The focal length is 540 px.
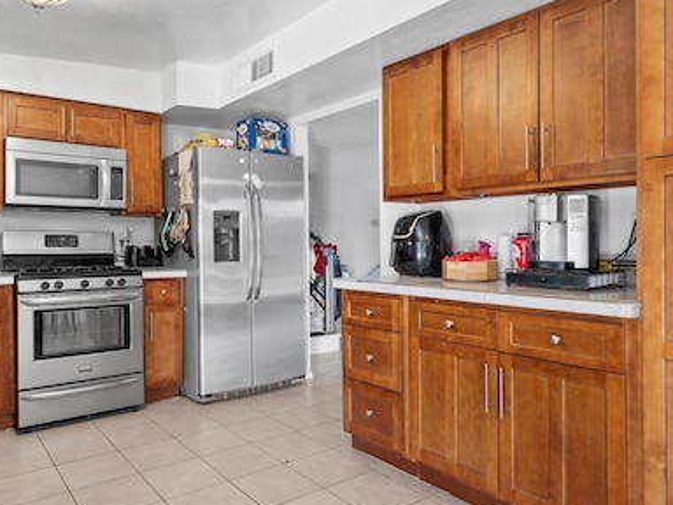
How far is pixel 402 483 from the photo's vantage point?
2647mm

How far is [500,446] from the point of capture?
2.30m

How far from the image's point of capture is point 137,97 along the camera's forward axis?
409 cm

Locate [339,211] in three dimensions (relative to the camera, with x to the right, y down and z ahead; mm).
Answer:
(6, -516, 6712)

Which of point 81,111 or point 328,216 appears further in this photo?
point 328,216

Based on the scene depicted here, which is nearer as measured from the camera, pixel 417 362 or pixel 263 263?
pixel 417 362

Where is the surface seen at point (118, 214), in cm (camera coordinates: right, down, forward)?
(-180, -31, 424)

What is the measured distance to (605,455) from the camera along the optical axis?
1.99 metres

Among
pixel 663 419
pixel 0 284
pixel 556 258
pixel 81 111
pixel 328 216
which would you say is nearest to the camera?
pixel 663 419

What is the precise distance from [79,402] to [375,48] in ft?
9.33

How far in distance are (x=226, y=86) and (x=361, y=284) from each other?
2017 millimetres

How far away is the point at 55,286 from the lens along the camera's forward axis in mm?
3284

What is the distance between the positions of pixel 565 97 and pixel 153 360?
3091 mm

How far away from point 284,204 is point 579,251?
232cm

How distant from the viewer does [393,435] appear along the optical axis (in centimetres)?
276

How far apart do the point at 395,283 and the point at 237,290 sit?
161 cm

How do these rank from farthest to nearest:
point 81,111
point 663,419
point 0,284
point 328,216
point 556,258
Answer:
point 328,216 > point 81,111 > point 0,284 > point 556,258 > point 663,419

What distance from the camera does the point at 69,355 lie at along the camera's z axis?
335 cm

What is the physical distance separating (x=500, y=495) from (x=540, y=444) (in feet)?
1.02

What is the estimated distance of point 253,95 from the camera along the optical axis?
3758 mm

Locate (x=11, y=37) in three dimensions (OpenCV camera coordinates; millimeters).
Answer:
(-2115, -1395, 3270)

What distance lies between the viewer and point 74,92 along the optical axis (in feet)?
12.5

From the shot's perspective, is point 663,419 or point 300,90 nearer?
point 663,419
